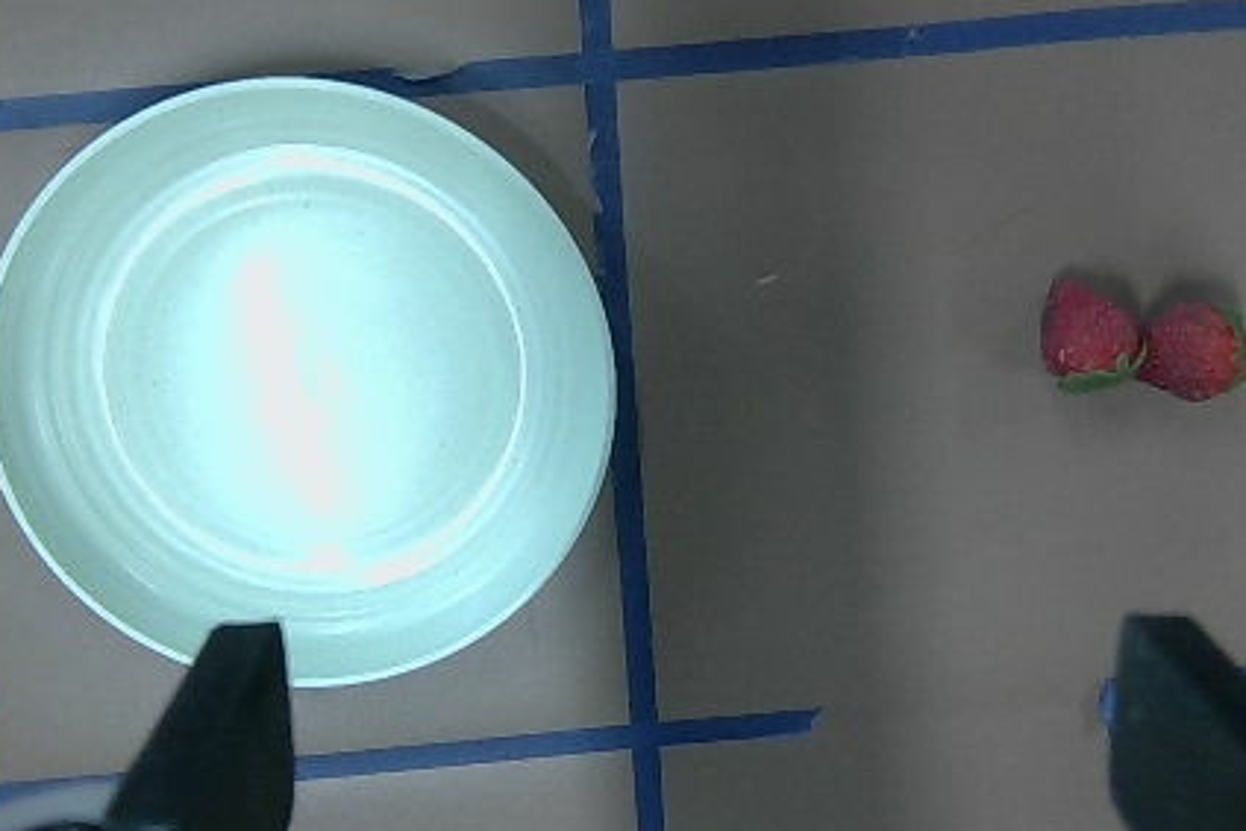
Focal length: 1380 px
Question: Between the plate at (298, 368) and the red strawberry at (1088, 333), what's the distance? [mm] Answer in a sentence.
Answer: The actual distance between the plate at (298, 368) and the red strawberry at (1088, 333) is close to 254 mm.

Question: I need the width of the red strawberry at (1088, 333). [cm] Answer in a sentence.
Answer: The physical width of the red strawberry at (1088, 333) comes out to 3.1 cm.

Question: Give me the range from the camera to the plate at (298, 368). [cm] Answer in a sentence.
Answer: The range from the camera to the plate at (298, 368) is 44.6 cm.

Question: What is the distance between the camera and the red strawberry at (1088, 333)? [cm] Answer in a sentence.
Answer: The red strawberry at (1088, 333) has a depth from the camera of 43.7 cm.

